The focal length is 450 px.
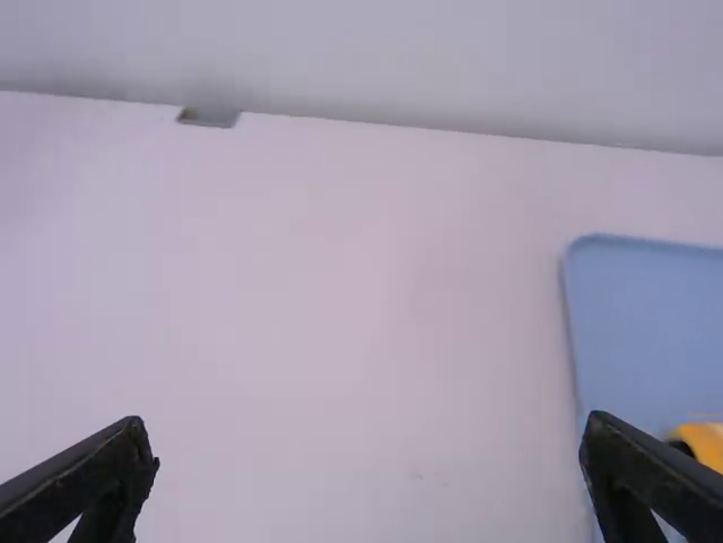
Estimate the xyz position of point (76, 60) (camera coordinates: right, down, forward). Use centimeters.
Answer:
(-32.3, -24.3, 49.3)

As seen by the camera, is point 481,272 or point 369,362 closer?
point 369,362

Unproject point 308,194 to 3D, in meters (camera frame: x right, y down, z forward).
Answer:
(-0.050, -0.076, 0.410)

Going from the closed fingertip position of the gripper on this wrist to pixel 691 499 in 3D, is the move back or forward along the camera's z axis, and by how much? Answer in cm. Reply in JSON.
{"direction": "back", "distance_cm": 3.1}

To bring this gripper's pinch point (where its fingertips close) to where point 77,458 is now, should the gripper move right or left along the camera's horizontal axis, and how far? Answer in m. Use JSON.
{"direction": "left", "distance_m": 0.048}

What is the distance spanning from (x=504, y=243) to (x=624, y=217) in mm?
119

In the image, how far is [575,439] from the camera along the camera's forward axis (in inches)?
11.00

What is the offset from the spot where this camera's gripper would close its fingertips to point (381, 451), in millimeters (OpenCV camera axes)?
(11, 74, 180)

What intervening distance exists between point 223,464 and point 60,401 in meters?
0.123

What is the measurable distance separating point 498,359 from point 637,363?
98 mm

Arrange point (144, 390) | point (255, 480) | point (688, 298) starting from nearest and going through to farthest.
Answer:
point (255, 480) → point (144, 390) → point (688, 298)

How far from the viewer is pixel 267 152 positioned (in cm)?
44.5

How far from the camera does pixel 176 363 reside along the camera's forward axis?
0.309 m

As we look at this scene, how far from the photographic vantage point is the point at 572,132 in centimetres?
47.2

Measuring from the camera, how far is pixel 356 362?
31.0 centimetres

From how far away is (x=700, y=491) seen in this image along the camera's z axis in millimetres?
62

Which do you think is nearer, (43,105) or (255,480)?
(255,480)

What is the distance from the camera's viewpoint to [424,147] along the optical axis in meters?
0.450

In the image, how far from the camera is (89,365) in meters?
0.307

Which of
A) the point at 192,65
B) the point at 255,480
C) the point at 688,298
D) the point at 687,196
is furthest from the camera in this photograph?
the point at 192,65

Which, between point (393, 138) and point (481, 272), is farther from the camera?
point (393, 138)

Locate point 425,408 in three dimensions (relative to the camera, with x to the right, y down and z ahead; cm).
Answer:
(4.1, 8.7, 29.1)

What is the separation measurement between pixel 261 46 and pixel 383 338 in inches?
12.93

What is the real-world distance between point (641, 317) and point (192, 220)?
0.374 meters

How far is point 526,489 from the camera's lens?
26.2cm

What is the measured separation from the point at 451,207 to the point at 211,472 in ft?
0.925

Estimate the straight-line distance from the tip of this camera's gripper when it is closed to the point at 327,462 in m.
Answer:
0.194
